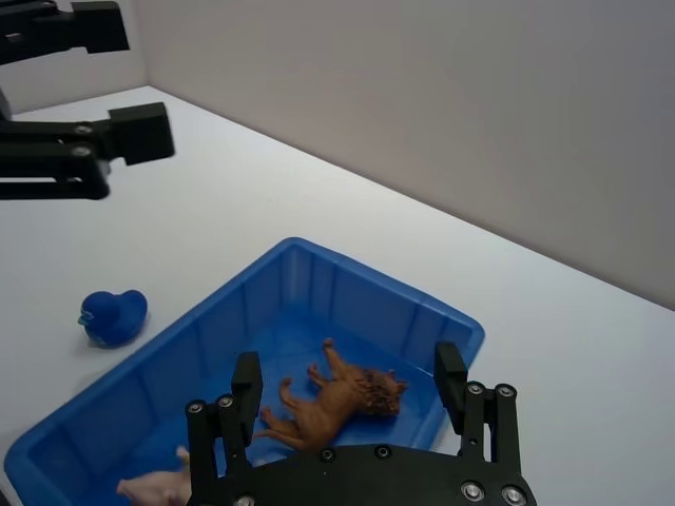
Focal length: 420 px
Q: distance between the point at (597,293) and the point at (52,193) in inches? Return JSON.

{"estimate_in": 19.4}

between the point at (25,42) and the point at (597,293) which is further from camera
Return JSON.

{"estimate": "point at (597,293)"}

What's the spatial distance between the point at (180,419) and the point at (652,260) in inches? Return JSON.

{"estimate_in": 19.1}

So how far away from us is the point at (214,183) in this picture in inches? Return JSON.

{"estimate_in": 22.1}

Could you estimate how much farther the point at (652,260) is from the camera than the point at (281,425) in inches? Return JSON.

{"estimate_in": 5.8}

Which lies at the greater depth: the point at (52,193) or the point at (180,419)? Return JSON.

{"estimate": "point at (180,419)"}

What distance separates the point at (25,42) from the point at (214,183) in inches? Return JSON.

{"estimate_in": 15.5}

